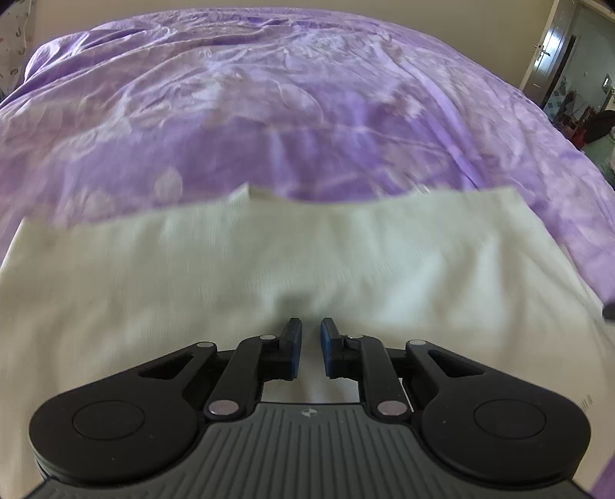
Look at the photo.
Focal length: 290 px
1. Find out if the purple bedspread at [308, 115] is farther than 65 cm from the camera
no
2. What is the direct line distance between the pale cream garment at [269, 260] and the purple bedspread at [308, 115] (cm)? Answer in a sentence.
The actual distance between the pale cream garment at [269, 260] and the purple bedspread at [308, 115] is close to 18.0 cm.
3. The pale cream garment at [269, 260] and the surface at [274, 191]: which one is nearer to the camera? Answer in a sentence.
Between the pale cream garment at [269, 260] and the surface at [274, 191], the one more in the foreground is the pale cream garment at [269, 260].
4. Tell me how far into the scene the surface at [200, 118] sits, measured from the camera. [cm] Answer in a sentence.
The surface at [200, 118] appears at a camera distance of 22.4 cm.
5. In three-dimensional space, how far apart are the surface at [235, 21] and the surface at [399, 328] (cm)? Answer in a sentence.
The surface at [235, 21] and the surface at [399, 328] are 79.9 cm apart.
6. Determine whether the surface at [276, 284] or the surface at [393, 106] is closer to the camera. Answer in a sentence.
Of the two, the surface at [276, 284] and the surface at [393, 106], the one nearest the camera is the surface at [276, 284].
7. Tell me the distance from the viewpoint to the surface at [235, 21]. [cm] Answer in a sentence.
The camera is separated from the surface at [235, 21] by 54.3 cm.
